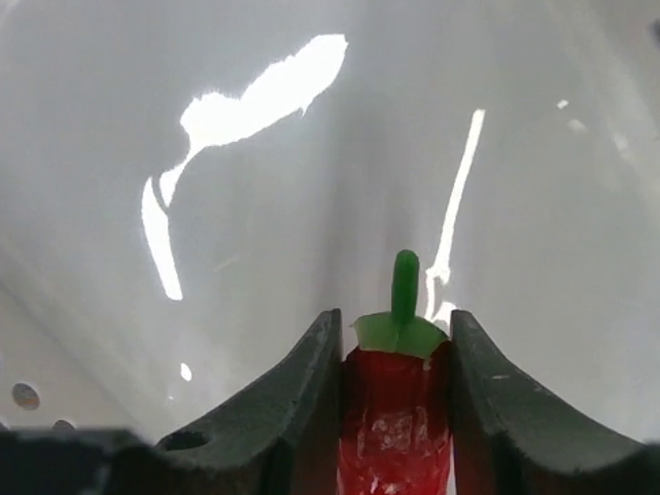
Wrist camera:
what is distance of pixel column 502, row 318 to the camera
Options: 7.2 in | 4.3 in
7.2 in
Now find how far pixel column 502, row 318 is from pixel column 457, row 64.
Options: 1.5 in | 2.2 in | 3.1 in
3.1 in
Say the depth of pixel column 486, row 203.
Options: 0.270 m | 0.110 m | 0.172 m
0.172 m
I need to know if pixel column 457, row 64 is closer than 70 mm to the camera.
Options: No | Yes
No
